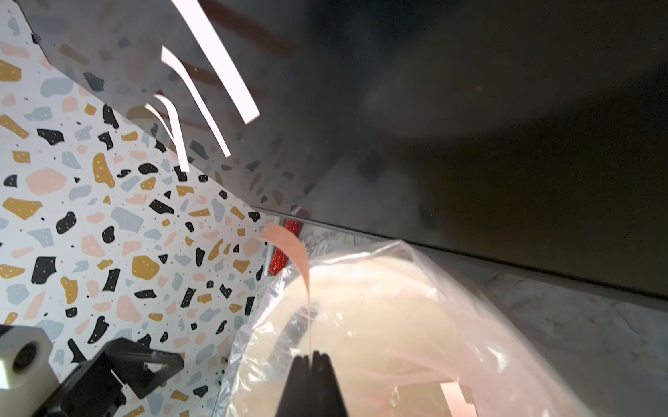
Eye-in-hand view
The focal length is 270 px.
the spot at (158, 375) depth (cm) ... 27.4
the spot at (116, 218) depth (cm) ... 60.9
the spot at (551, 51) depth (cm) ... 7.8
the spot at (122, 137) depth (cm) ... 61.7
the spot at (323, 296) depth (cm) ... 22.6
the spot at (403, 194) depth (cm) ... 19.1
